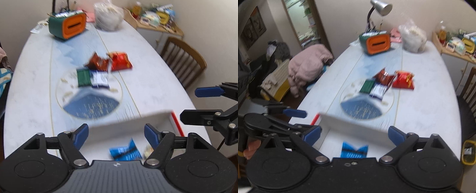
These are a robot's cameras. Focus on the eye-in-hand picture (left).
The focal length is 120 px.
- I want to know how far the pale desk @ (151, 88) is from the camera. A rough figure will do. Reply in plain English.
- The distance between the lens and the pale desk @ (151, 88) is 0.52 m.
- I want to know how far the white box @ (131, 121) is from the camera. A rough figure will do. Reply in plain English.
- The distance between the lens and the white box @ (131, 121) is 0.30 m.
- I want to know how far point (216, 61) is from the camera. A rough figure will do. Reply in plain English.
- The distance between the lens and point (216, 61) is 0.83 m.
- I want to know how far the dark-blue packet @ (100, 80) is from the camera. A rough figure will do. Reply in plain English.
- The distance between the lens and the dark-blue packet @ (100, 80) is 0.47 m.
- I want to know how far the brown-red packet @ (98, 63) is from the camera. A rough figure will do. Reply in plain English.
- The distance between the lens and the brown-red packet @ (98, 63) is 0.48 m.
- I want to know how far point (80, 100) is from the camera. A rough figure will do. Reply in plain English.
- The distance between the lens and point (80, 100) is 0.42 m.
